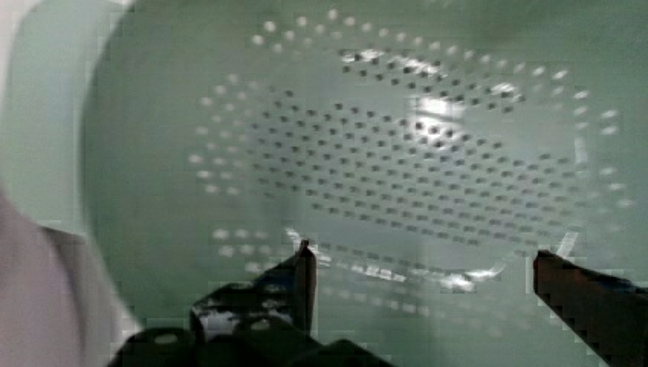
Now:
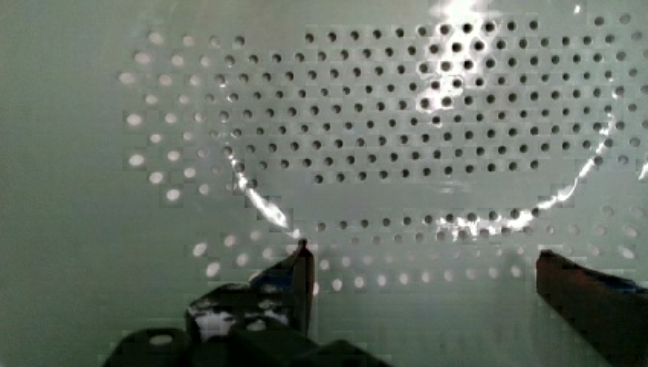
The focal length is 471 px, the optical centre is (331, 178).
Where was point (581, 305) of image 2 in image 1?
on the gripper
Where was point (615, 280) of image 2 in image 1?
on the gripper
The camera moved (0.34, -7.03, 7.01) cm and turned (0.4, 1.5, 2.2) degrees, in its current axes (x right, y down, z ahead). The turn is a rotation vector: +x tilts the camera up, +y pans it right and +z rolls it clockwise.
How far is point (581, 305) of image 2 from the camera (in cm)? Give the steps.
In image 1: it moves with the camera, so can't triangulate
Depth ≈ 14.3 cm
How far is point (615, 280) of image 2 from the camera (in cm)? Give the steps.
In image 1: it moves with the camera, so can't triangulate
Depth ≈ 13.3 cm
